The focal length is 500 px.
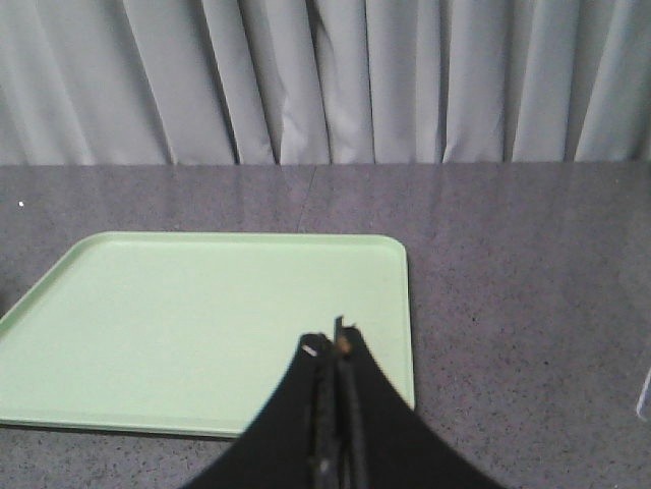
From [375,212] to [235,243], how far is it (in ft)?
0.61

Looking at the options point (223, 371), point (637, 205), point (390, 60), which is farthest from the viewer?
point (390, 60)

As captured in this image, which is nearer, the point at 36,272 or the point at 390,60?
the point at 36,272

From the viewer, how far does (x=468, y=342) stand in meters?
0.43

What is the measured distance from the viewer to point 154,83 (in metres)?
0.75

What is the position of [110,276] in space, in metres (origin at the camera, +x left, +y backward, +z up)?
(0.227, -0.541, -0.047)

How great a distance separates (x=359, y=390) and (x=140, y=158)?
0.82 m

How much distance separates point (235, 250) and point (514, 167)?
430 millimetres

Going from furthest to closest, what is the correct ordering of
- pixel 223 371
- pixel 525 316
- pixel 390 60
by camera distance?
pixel 390 60 > pixel 525 316 > pixel 223 371

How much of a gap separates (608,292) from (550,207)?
173 millimetres

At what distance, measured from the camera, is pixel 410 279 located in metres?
0.51

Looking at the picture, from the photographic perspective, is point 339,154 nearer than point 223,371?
No

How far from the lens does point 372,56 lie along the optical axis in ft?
2.34

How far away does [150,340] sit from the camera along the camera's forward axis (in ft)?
1.47

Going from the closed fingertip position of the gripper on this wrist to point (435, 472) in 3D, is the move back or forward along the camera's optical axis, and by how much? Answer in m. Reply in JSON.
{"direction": "back", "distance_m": 0.053}

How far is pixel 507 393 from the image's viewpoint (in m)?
0.38

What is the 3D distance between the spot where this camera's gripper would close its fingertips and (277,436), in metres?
0.04

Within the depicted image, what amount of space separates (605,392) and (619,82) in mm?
478

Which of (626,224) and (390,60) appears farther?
(390,60)

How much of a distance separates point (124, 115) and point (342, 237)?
449mm

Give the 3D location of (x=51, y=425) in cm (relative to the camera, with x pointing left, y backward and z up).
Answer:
(20.3, -37.9, -14.4)

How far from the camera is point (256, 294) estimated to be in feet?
1.62

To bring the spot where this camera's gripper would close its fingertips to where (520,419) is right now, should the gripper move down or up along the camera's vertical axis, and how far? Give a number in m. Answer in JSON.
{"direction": "down", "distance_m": 0.102}

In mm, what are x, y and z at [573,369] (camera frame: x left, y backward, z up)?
(-199, -401, -108)

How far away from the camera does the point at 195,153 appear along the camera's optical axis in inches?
32.05

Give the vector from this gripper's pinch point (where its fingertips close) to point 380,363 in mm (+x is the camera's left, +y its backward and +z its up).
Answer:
(-45, -298, -75)

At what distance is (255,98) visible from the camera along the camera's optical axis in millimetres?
768
